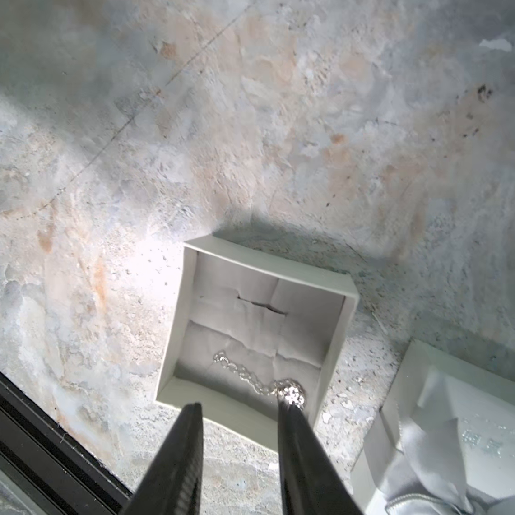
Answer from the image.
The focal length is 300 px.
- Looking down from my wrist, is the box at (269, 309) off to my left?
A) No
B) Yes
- A
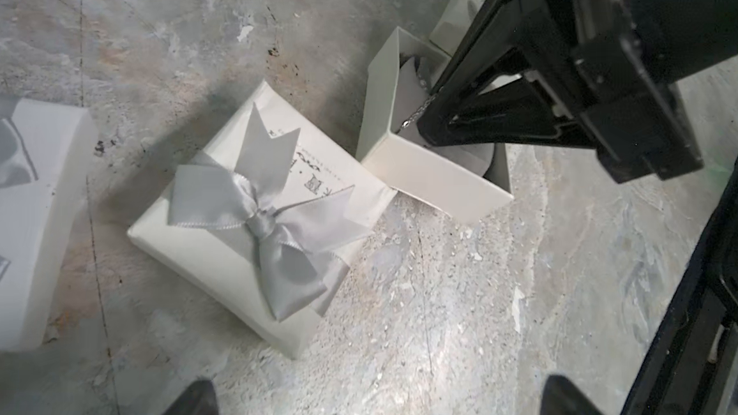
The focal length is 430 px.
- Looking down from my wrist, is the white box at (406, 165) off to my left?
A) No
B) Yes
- A
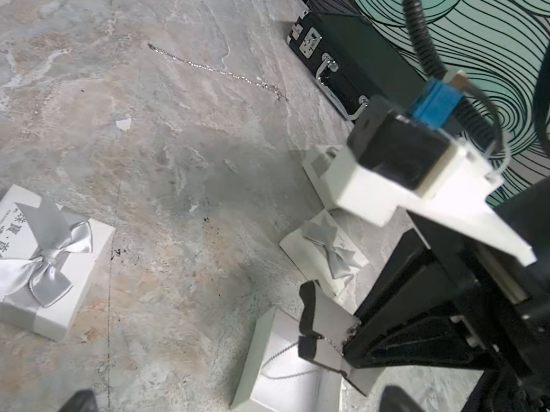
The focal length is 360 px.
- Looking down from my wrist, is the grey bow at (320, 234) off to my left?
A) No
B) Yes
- A
